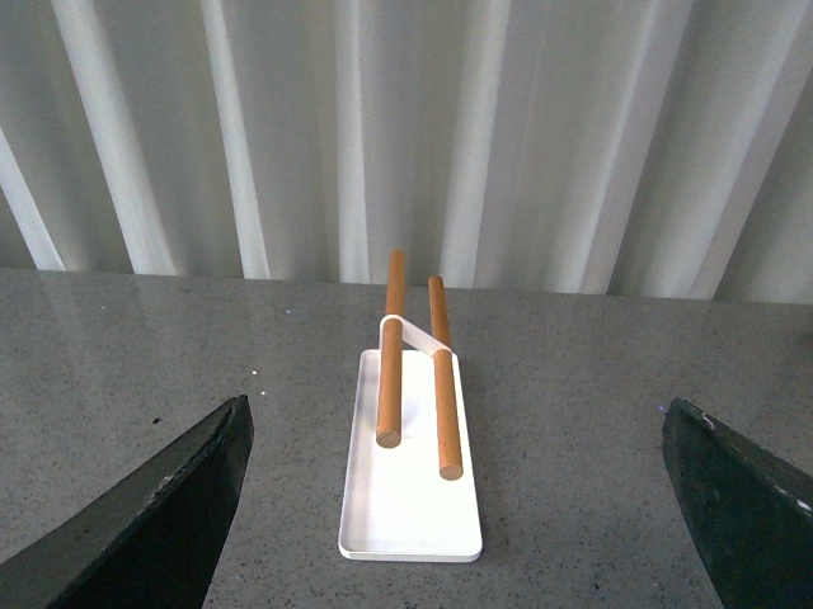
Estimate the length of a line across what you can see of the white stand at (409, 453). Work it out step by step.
Actual size: about 17.3 cm
Edge pixels: (409, 322), (409, 560)
Size in the image = 560 - 322 = 238 px
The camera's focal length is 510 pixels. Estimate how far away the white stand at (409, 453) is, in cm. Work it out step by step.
Depth = focal length * actual size / size in the image = 510 * 17.3 / 238 = 37.1 cm
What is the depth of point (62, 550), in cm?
6.1
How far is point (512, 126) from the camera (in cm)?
60.2
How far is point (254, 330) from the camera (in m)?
0.618
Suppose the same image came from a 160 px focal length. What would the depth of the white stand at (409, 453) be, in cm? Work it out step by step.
Depth = focal length * actual size / size in the image = 160 * 17.3 / 238 = 11.6 cm
